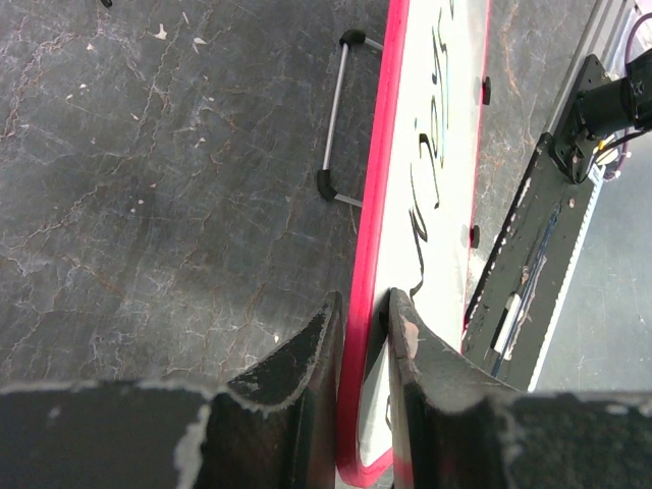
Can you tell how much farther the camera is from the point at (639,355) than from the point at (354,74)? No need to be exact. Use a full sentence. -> Seen from the camera, the point at (639,355) lies further off than the point at (354,74) by about 199 millimetres.
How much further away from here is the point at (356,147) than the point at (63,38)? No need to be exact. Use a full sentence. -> Depth-wise, the point at (356,147) exceeds the point at (63,38) by 98 millimetres.
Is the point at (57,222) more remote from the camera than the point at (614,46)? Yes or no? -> no
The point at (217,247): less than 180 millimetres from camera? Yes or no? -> no
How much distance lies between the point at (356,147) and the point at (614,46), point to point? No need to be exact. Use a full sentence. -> The straight-line distance between the point at (356,147) and the point at (614,46) is 526 millimetres.
